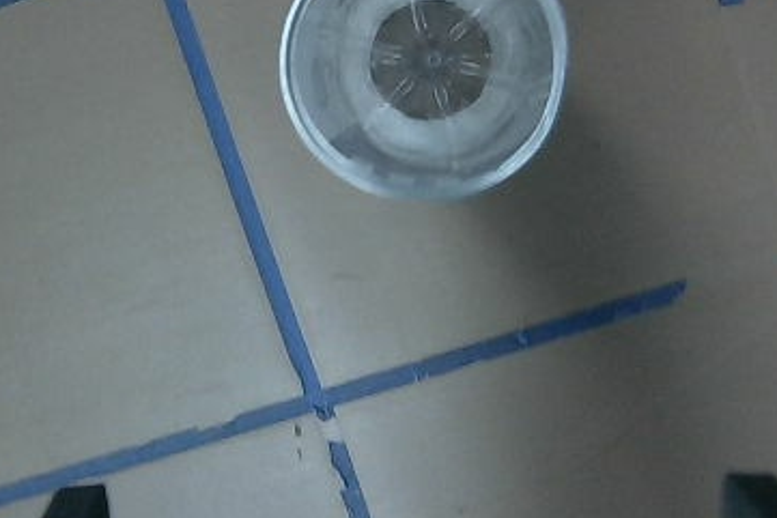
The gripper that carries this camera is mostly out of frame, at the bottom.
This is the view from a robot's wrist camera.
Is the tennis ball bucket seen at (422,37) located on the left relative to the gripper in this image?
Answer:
no
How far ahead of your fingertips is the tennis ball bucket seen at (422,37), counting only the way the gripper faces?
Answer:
32 cm
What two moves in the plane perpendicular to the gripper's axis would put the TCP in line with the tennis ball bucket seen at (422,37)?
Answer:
right 3 cm, then up 8 cm
